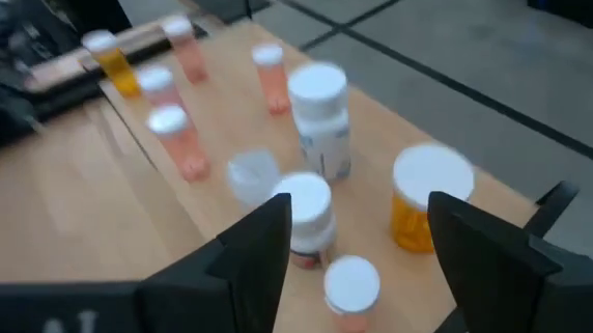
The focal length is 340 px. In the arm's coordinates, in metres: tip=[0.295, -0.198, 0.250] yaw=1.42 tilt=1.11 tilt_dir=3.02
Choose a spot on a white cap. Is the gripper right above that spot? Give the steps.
White cap: pixel (350, 275)
Where the gripper would land: (361, 299)
Error right in the picture ≈ -0.004 m
Error up in the picture ≈ 0.013 m
Picture right, in the arm's axes = (cos(yaw), sin(yaw)) = (cos(1.42), sin(1.42)) = (0.150, 0.989)
Picture up, in the arm's axes = (-sin(yaw), cos(yaw)) = (-0.989, 0.150)
Move = error right × picture right + error up × picture up = -0.004 × (0.150, 0.989) + 0.013 × (-0.989, 0.150) = (-0.013, -0.002) m
Goal = tip + move = (0.295, -0.198) + (-0.013, -0.002) = (0.282, -0.200) m
Length of the move = √((-0.013)² + (-0.002)²) = 0.013 m
Lined up (within 0.02 m)? 0.013 < 0.02, so yes
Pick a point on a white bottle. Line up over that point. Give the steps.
White bottle: pixel (316, 82)
Where the gripper would land: (361, 299)
Error right in the picture ≈ -0.021 m
Error up in the picture ≈ 0.121 m
Picture right, in the arm's axes = (cos(yaw), sin(yaw)) = (cos(1.42), sin(1.42)) = (0.150, 0.989)
Picture up, in the arm's axes = (-sin(yaw), cos(yaw)) = (-0.989, 0.150)
Move = error right × picture right + error up × picture up = -0.021 × (0.150, 0.989) + 0.121 × (-0.989, 0.150) = (-0.123, -0.003) m
Goal = tip + move = (0.295, -0.198) + (-0.123, -0.003) = (0.172, -0.201) m
Length of the move = √((-0.123)² + (-0.003)²) = 0.123 m
Already lined up (within 0.02 m)? 0.123 ≥ 0.02, so no
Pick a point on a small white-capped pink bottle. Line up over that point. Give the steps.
Small white-capped pink bottle: pixel (176, 26)
Where the gripper would land: (361, 299)
Error right in the picture ≈ -0.180 m
Error up in the picture ≈ 0.282 m
Picture right, in the arm's axes = (cos(yaw), sin(yaw)) = (cos(1.42), sin(1.42)) = (0.150, 0.989)
Picture up, in the arm's axes = (-sin(yaw), cos(yaw)) = (-0.989, 0.150)
Move = error right × picture right + error up × picture up = -0.180 × (0.150, 0.989) + 0.282 × (-0.989, 0.150) = (-0.306, -0.136) m
Goal = tip + move = (0.295, -0.198) + (-0.306, -0.136) = (-0.011, -0.334) m
Length of the move = √((-0.306)² + (-0.136)²) = 0.335 m
Already lined up (within 0.02 m)? 0.335 ≥ 0.02, so no
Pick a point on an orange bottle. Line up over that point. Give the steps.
Orange bottle: pixel (169, 125)
Where the gripper would land: (361, 299)
Error right in the picture ≈ -0.130 m
Error up in the picture ≈ 0.116 m
Picture right, in the arm's axes = (cos(yaw), sin(yaw)) = (cos(1.42), sin(1.42)) = (0.150, 0.989)
Picture up, in the arm's axes = (-sin(yaw), cos(yaw)) = (-0.989, 0.150)
Move = error right × picture right + error up × picture up = -0.130 × (0.150, 0.989) + 0.116 × (-0.989, 0.150) = (-0.134, -0.111) m
Goal = tip + move = (0.295, -0.198) + (-0.134, -0.111) = (0.161, -0.309) m
Length of the move = √((-0.134)² + (-0.111)²) = 0.174 m
Already lined up (within 0.02 m)? 0.174 ≥ 0.02, so no
